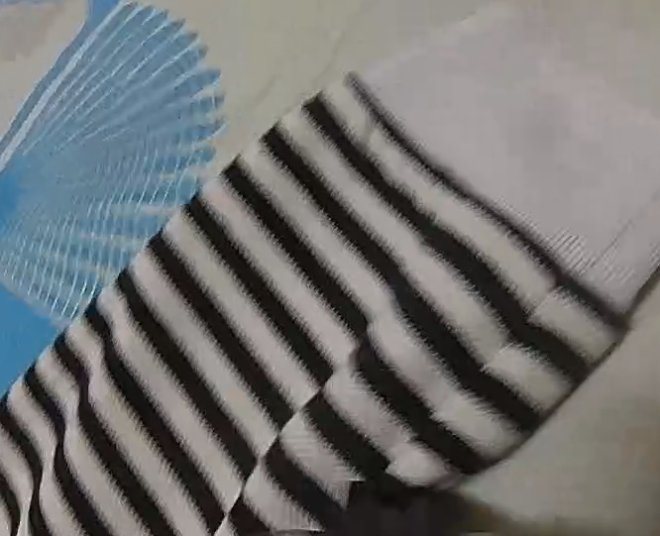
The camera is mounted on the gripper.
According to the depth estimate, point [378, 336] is 8 inches from the camera.
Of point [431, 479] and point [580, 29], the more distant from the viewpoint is point [580, 29].
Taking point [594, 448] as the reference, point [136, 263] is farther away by 4 inches.
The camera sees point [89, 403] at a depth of 9 inches.
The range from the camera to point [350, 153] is 10 inches.
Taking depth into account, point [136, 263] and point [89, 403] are 2 inches apart.
